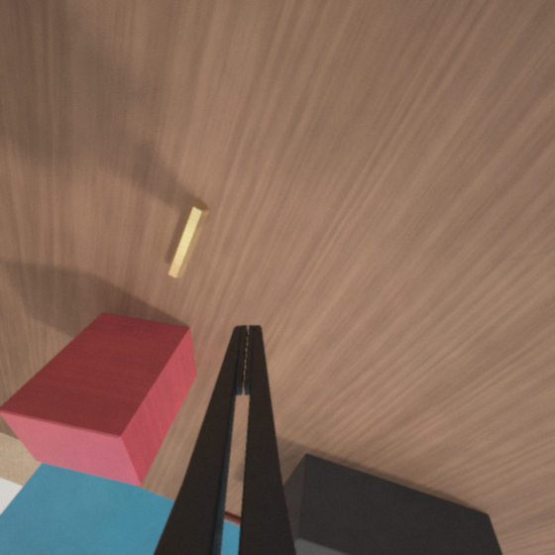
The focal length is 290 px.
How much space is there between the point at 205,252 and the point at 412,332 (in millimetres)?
130

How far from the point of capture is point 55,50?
5.03 inches

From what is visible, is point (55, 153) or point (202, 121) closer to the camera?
point (202, 121)

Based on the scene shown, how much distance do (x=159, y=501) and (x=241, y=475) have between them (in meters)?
0.473

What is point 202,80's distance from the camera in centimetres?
12.4

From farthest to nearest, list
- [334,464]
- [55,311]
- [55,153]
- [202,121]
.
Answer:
[334,464] > [55,311] > [55,153] > [202,121]

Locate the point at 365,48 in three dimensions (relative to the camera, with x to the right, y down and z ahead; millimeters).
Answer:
(33, -85, 109)

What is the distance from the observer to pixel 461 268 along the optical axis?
5.81 inches

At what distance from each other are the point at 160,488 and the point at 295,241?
38.1cm

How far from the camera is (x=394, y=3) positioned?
0.334 feet

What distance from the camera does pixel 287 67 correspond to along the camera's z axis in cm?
11.7

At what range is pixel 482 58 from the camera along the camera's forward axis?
0.105 m

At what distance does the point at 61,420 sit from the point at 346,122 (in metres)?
0.191

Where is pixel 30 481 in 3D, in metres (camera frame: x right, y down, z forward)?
(-0.483, 0.398, 0.574)

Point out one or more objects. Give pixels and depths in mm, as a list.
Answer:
- box [106,397]: 155 mm

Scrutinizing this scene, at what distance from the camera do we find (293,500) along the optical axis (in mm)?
249

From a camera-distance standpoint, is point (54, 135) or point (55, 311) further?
point (55, 311)

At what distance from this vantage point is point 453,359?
179 mm
